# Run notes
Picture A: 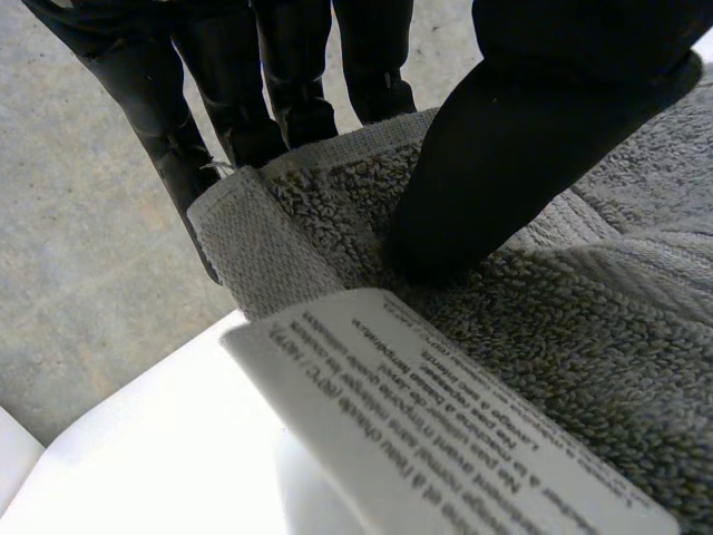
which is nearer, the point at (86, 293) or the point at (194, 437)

the point at (194, 437)

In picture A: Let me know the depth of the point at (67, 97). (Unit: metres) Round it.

~0.47 metres

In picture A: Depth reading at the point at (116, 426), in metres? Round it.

~0.41 metres

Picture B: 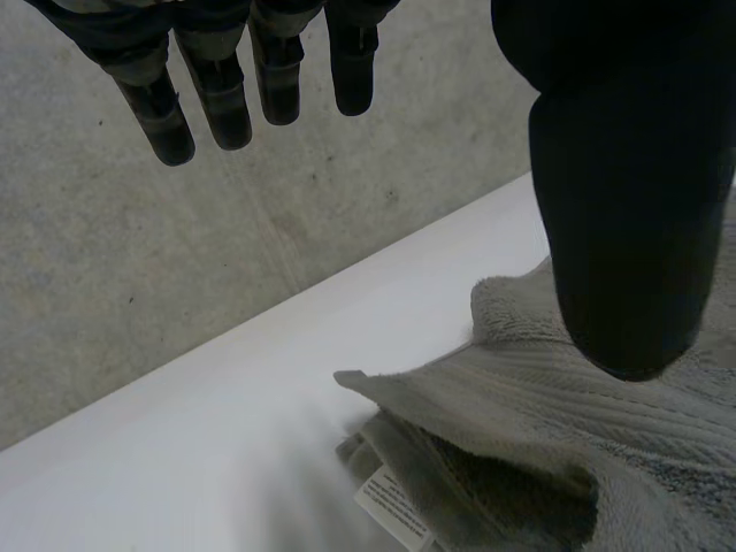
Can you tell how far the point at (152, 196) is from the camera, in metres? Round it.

~0.60 metres

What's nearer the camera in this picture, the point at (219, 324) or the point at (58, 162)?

the point at (58, 162)

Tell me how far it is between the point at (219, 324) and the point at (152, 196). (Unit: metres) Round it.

~0.20 metres

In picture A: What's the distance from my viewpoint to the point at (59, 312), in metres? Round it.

~0.50 metres

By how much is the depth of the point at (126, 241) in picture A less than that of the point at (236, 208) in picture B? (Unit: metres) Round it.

0.14 metres

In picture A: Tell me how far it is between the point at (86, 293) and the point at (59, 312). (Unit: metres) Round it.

~0.04 metres

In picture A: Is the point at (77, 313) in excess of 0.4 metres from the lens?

yes

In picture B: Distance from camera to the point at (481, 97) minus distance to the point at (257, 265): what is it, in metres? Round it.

~0.14 metres

